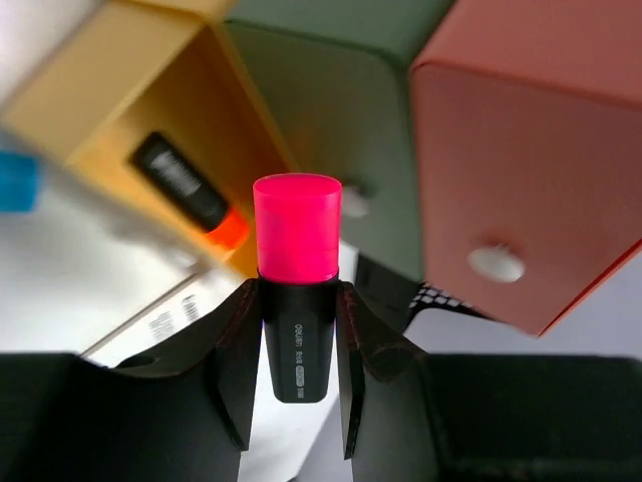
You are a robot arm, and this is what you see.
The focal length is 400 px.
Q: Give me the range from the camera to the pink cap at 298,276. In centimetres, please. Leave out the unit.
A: 12.1
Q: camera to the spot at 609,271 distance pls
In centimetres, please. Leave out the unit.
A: 13.0
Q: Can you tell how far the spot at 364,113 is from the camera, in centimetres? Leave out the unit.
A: 13.2
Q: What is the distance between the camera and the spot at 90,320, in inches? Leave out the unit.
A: 9.3
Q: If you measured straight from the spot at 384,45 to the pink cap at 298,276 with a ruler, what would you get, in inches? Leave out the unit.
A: 2.7
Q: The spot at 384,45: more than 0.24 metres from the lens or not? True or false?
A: False.
